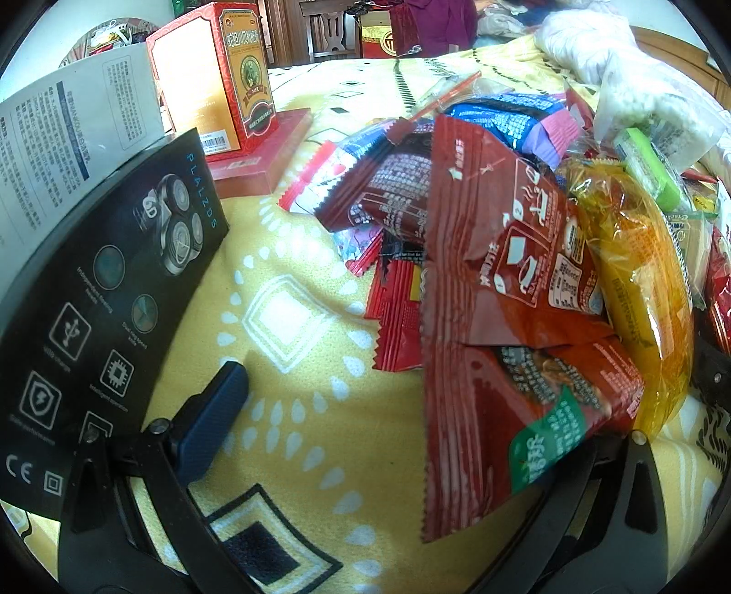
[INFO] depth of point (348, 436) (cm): 8.2
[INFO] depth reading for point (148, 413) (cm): 8.4
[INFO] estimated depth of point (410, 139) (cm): 9.8
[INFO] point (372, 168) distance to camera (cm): 9.9
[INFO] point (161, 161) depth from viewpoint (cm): 9.3
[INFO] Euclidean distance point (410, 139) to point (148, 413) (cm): 15.7
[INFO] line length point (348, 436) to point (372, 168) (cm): 9.5
